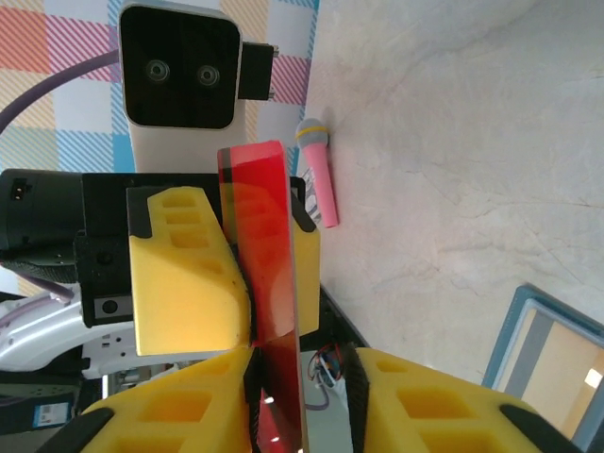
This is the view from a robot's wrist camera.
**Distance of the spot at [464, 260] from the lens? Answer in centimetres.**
about 33.4 cm

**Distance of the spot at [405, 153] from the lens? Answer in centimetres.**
about 41.5 cm

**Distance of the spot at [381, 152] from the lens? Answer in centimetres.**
about 45.8 cm

